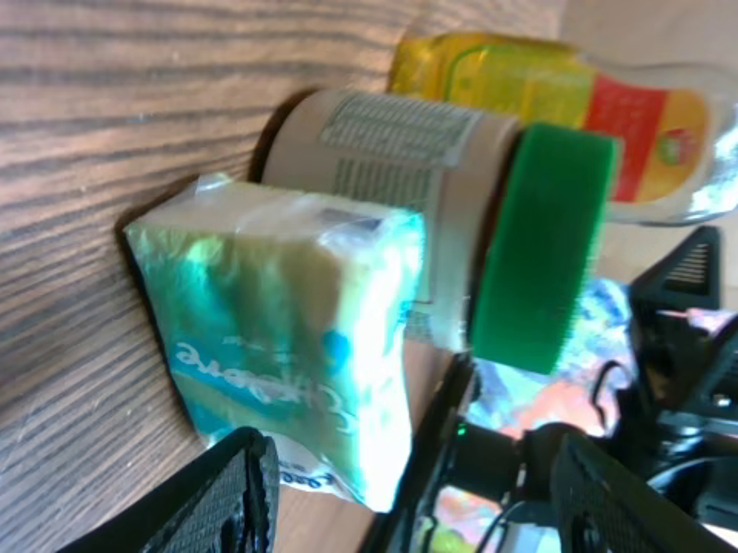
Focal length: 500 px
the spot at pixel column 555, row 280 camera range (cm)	10.3
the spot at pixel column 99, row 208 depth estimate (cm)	9.1
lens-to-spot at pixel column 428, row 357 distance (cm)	42.7
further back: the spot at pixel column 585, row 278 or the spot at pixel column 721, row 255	spot at pixel column 721, row 255
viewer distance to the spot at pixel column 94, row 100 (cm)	8.5
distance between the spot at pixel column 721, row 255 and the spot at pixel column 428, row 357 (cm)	24.1
